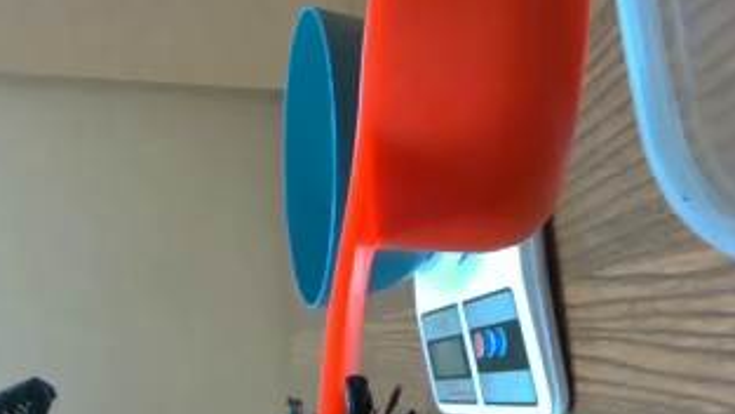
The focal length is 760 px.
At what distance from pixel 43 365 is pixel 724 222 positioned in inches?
44.39

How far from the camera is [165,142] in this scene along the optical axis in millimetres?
1168

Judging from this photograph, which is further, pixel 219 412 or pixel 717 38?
pixel 219 412

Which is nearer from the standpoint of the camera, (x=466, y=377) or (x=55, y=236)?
(x=466, y=377)

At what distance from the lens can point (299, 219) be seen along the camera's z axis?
49.6 centimetres

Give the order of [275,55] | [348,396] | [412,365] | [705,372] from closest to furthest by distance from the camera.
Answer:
[348,396] < [705,372] < [412,365] < [275,55]

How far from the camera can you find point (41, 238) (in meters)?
1.117

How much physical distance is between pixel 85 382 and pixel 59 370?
0.041 m

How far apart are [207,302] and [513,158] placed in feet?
3.662

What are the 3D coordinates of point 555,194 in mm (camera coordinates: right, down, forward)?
(27, -2, 112)

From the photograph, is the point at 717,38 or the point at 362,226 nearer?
the point at 362,226

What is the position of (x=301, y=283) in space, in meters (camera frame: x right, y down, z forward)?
(-0.039, 0.045, 0.457)

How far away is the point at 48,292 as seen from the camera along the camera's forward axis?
3.672 feet

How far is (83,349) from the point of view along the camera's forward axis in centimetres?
112.9

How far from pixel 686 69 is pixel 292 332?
0.997m

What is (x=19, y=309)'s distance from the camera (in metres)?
1.109

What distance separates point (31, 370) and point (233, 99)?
50.2 centimetres

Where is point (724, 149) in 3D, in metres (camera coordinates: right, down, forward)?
(0.077, -0.012, 0.164)

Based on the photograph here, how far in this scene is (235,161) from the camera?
1204mm

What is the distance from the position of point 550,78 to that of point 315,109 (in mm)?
397

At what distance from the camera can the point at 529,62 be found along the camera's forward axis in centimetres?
10.1

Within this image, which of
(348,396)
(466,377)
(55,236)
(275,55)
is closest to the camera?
(348,396)

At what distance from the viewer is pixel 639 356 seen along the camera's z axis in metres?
0.301
